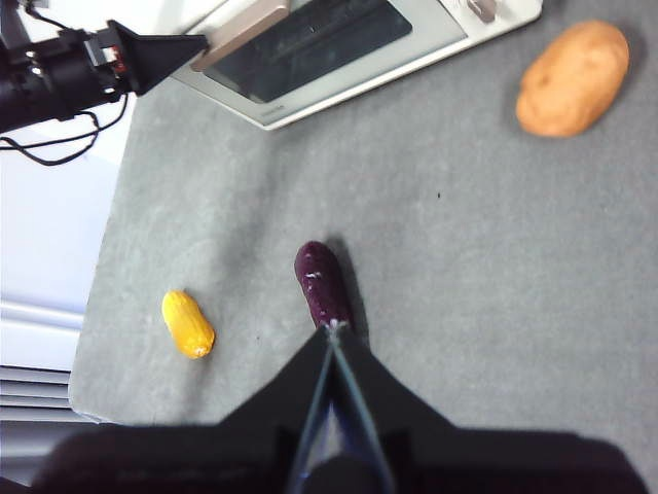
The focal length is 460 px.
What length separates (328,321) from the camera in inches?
17.96

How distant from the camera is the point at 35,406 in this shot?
1357mm

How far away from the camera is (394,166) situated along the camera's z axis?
495mm

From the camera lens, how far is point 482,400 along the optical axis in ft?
1.211

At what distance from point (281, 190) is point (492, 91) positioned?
289 mm

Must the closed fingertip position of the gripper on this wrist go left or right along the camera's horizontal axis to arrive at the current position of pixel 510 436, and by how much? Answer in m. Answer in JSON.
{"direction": "right", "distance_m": 0.022}

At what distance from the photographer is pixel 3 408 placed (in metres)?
1.302

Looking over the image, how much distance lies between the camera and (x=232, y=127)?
0.737m

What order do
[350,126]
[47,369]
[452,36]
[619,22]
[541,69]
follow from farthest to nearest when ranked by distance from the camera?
1. [47,369]
2. [350,126]
3. [452,36]
4. [619,22]
5. [541,69]

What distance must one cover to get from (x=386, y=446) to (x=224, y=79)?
0.536 m

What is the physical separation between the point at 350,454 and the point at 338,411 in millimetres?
15

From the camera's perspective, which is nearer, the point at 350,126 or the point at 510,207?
the point at 510,207

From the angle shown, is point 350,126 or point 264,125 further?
point 264,125

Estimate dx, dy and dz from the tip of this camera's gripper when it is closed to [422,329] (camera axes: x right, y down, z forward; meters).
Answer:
(0.077, 0.050, 0.287)

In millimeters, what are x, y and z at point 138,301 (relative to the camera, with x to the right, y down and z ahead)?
(-334, 93, 782)

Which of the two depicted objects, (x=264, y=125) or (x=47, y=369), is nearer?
(x=264, y=125)

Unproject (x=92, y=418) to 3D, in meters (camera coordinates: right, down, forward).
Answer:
(-0.413, 0.291, 0.784)

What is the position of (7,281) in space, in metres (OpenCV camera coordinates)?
(-0.933, 0.101, 1.317)

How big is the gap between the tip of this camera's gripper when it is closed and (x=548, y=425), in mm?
271

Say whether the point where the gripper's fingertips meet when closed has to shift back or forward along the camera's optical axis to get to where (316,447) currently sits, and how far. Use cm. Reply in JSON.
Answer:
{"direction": "back", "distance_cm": 3.7}

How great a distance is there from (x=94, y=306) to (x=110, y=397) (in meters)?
0.210

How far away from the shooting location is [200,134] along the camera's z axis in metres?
0.801

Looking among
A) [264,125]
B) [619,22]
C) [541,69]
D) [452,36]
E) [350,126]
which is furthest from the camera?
[264,125]

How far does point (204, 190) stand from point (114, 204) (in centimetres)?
33.0

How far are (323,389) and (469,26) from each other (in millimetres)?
404

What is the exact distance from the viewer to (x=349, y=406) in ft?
0.327

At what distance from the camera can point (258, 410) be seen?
3.30 inches
